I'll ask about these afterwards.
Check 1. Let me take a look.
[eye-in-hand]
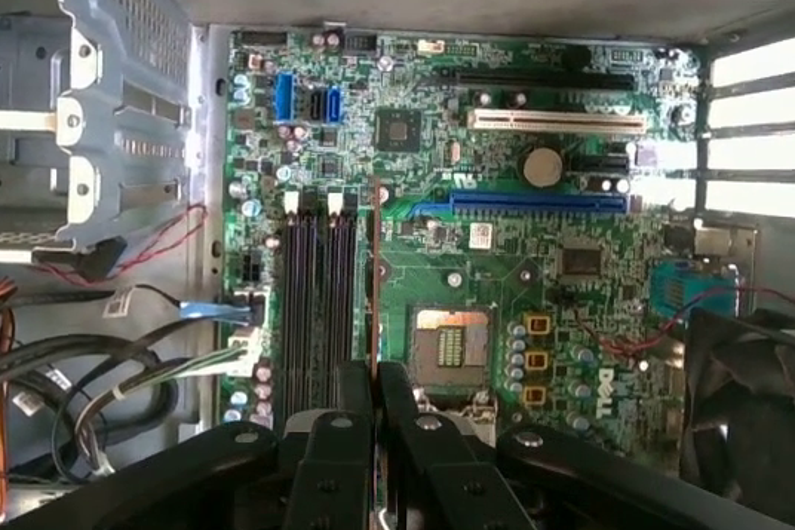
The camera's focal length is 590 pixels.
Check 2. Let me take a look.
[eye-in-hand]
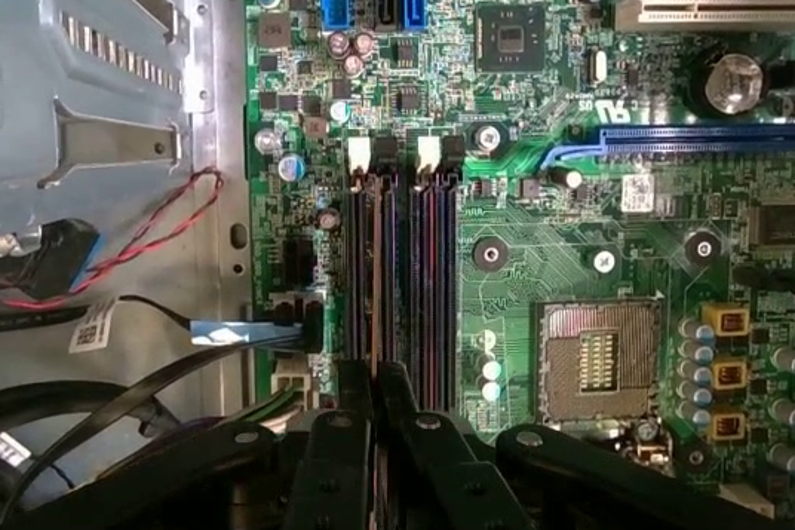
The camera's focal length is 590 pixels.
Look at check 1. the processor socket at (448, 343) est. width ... 4 cm.
